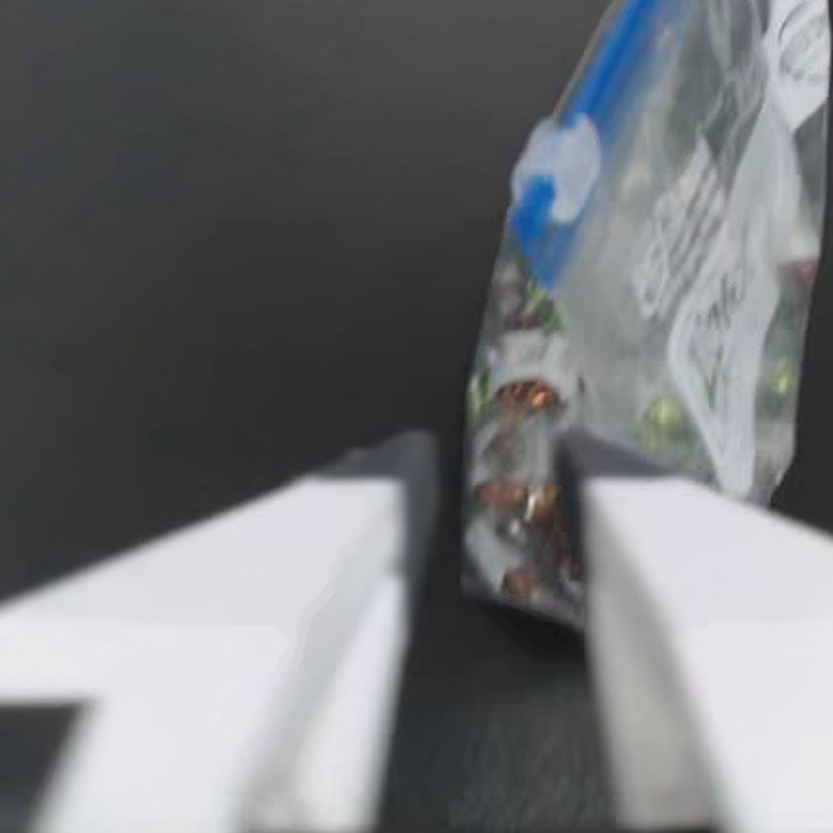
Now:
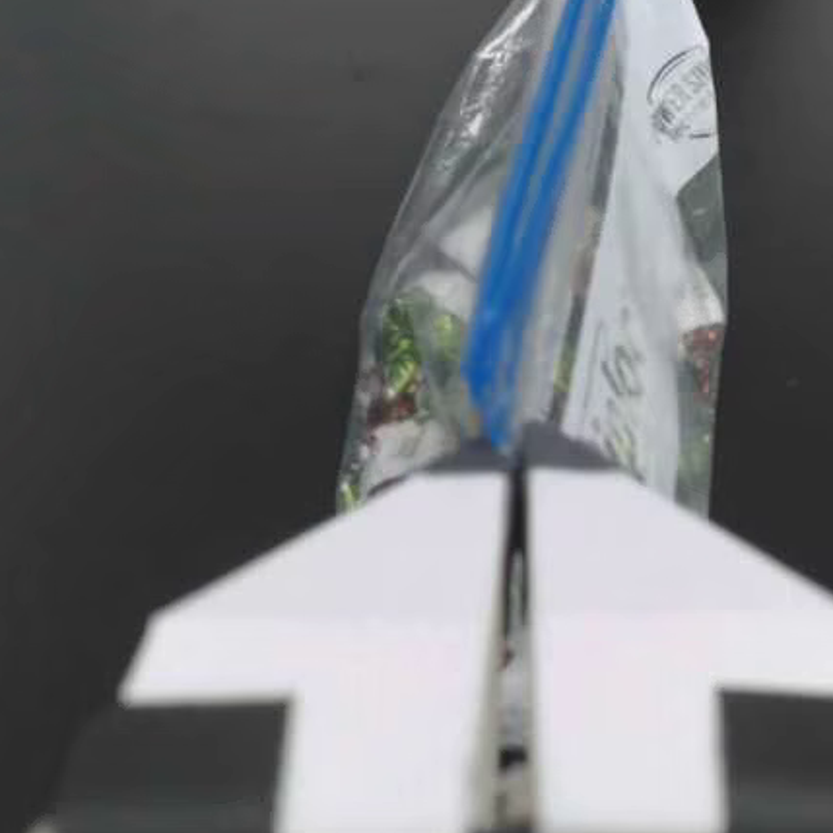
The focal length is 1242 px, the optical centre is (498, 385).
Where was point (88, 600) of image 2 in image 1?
[238, 470]
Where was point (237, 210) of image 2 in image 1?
[379, 145]
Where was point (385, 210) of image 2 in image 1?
[511, 153]
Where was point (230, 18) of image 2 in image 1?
out of view
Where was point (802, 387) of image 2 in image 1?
out of view
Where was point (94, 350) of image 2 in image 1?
[248, 258]
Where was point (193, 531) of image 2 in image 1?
[332, 418]
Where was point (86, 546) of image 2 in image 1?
[237, 425]
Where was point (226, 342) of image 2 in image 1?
[365, 259]
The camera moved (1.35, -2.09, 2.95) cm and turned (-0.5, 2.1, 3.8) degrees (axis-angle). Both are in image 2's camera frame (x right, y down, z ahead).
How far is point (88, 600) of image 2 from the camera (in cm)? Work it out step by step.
Match in image 1: (238, 470)
Lens distortion: small
Without the rotation = (238, 470) rotated by (0.5, -2.1, -3.8) degrees = (196, 478)
Shift in y = 478 - 600 = -122 px
Pixels from centre = 478 - 385 = 93 px
Depth = (focal length * move down - pixels from centre * move ahead) / shift = (1242 * (-2.09) - 93 * 2.95) / (-122) = (-2595.78 - 274.35) / (-122) = -2870.13 / (-122) = 23.5 cm
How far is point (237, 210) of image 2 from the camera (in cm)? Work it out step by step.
Match in image 1: (379, 145)
Lens distortion: small
Without the rotation = (379, 145) rotated by (0.5, -2.1, -3.8) degrees = (317, 143)
Shift in x = 317 - 237 = 80 px
Pixels from centre = 317 - 498 = -181 px
Depth = (focal length * move right - pixels from centre * move ahead) / shift = (1242 * 1.35 - (-181) * 2.95) / 80 = (1676.7 - (-533.95)) / 80 = 2210.65 / 80 = 27.6 cm
